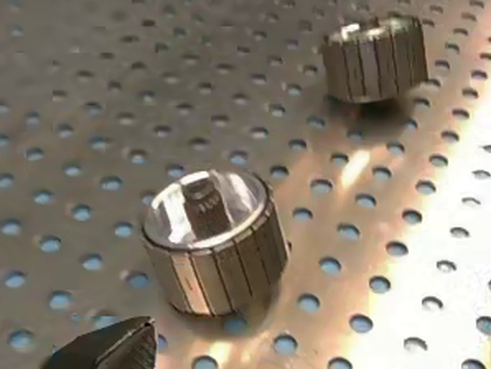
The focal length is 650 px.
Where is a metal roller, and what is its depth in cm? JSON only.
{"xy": [215, 241], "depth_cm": 19.3}
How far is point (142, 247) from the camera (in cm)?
22.8
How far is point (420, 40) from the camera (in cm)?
27.0
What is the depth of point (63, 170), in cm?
25.6
